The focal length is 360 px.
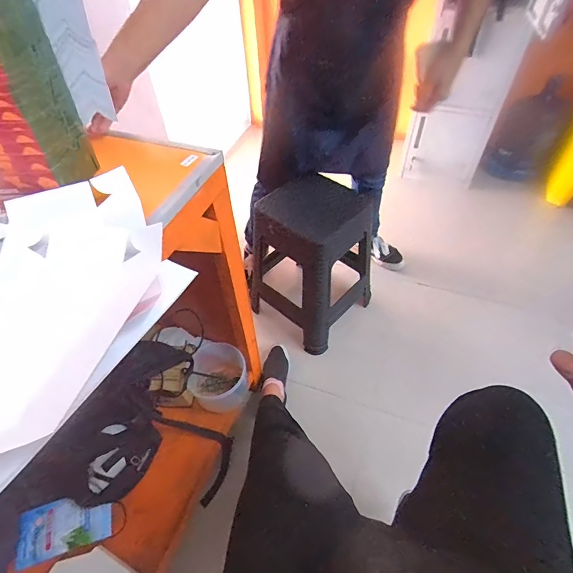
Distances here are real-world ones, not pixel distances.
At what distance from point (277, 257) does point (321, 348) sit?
1.217ft

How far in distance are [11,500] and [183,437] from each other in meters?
0.409

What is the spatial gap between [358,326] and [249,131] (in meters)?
1.656

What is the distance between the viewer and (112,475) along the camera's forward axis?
902 millimetres

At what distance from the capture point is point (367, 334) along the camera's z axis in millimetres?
1283

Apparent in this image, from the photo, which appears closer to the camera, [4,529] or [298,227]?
[4,529]

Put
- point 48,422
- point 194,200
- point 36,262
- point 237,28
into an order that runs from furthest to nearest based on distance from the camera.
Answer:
point 237,28 → point 194,200 → point 36,262 → point 48,422

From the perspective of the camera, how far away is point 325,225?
4.339 feet

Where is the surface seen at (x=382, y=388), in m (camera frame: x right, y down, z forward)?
(0.337, 0.361, 1.251)

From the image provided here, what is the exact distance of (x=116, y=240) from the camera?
42.5 centimetres

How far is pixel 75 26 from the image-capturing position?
1.485 feet

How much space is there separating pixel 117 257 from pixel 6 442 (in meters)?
0.209

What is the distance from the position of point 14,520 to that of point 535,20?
2.386 meters

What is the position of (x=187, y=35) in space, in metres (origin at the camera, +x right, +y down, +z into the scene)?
(-0.663, -1.680, 2.383)

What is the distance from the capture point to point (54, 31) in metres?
0.455

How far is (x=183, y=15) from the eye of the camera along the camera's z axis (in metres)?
0.631

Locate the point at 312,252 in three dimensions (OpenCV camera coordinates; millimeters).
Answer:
(80, -104, 1101)

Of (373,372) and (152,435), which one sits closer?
(152,435)

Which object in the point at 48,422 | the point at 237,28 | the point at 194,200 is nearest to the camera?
the point at 48,422

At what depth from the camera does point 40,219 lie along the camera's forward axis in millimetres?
463

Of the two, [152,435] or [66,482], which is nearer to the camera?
[66,482]

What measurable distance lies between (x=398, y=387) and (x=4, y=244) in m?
1.172

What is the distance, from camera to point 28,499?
0.871 m
